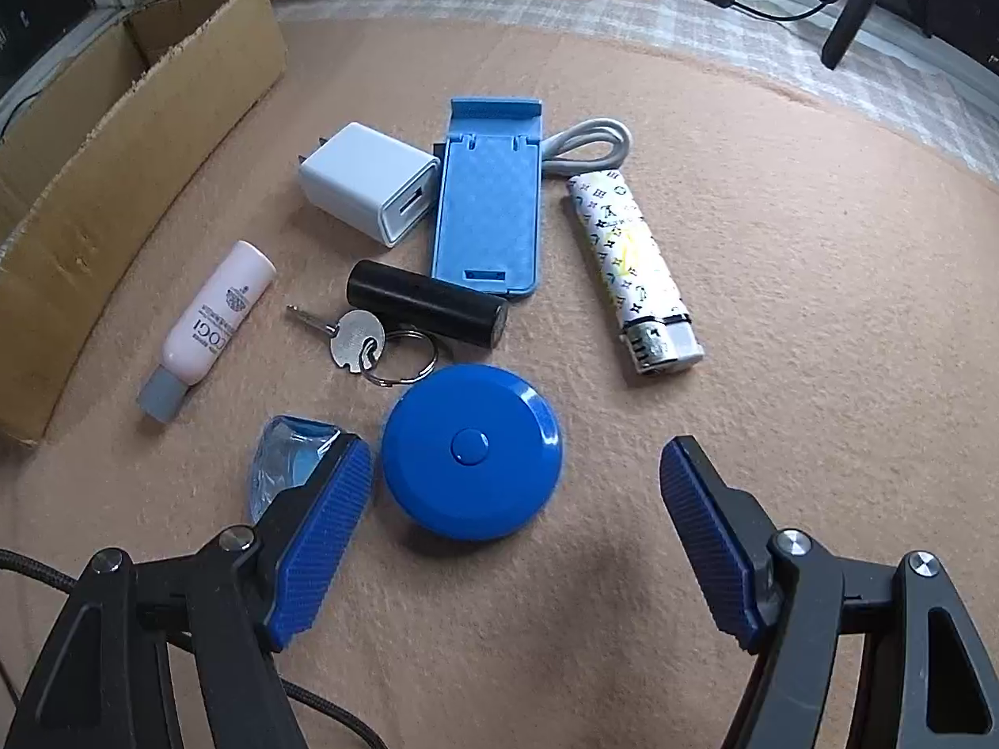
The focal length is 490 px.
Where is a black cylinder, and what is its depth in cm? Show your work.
Pixel: (438, 308)
Opposite edges: (418, 329), (433, 278)
Size in pixels = sqrt((433 - 418)**2 + (329 - 278)**2) = 53 px
Real size ~ 1.6 cm
Depth = focal length * real size / size in pixels = 490 * 1.6 / 53 = 14.8 cm
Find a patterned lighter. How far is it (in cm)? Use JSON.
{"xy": [654, 322], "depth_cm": 14.7}
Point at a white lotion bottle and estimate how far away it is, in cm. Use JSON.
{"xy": [210, 322], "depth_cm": 14.4}
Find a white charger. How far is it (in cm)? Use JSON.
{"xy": [368, 179], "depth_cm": 16.4}
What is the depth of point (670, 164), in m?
0.195
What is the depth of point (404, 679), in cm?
10.5
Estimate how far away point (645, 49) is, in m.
0.241
